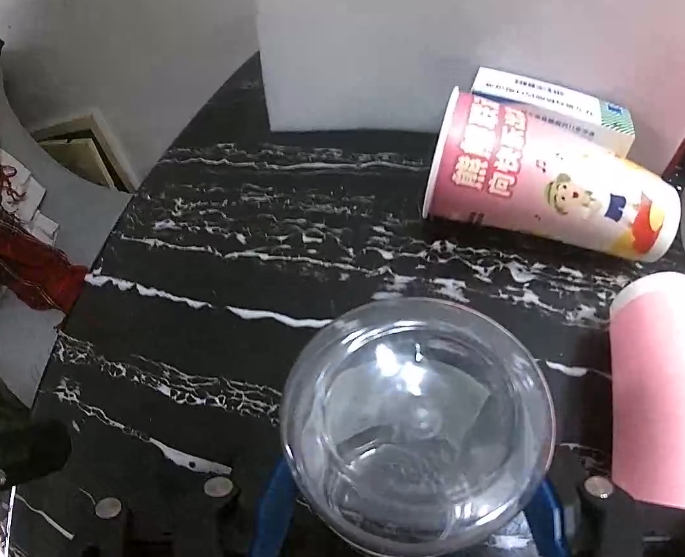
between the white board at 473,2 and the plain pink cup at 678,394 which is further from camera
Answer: the white board
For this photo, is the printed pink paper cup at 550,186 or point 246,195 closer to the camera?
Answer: the printed pink paper cup at 550,186
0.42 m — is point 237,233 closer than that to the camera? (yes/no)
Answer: yes
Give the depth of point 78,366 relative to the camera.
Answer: around 0.241 m
